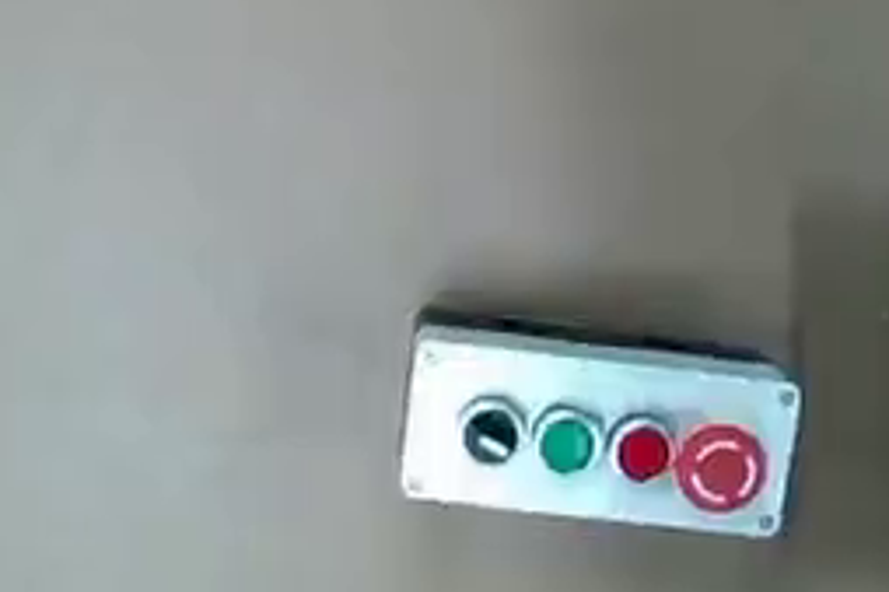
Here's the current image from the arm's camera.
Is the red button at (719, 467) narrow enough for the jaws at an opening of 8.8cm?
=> Yes
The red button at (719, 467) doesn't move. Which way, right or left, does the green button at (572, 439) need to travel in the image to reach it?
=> Right
